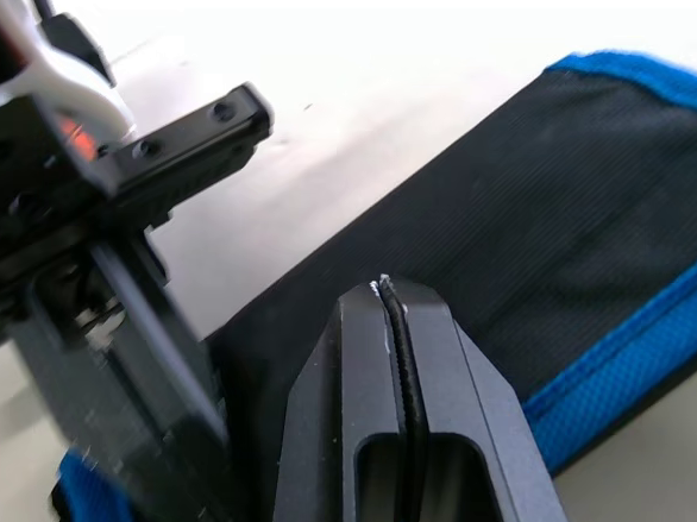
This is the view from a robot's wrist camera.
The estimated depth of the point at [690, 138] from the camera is 10.3cm.
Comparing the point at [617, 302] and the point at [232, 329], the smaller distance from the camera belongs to the point at [617, 302].
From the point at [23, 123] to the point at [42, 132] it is 0.4cm.
